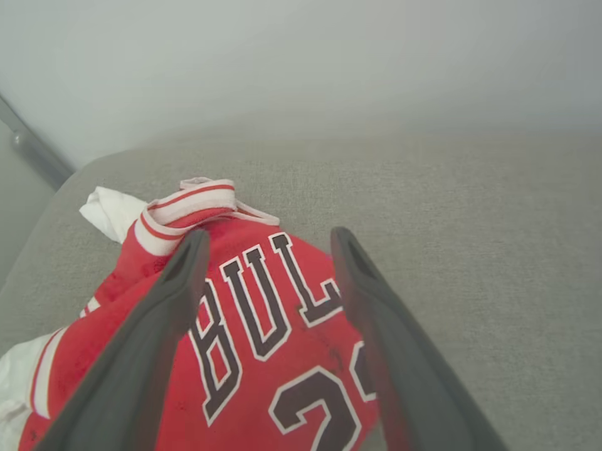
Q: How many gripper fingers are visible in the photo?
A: Two gripper fingers are visible.
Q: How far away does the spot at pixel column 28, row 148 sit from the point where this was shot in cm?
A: 50.3
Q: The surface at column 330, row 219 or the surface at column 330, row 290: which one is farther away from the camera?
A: surface at column 330, row 219
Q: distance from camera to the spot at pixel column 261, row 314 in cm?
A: 17.5
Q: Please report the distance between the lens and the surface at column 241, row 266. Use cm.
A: 18.9
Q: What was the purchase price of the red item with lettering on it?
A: The purchase price cannot be determined from the photo.
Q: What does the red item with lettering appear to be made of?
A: It appears to be made of fabric.
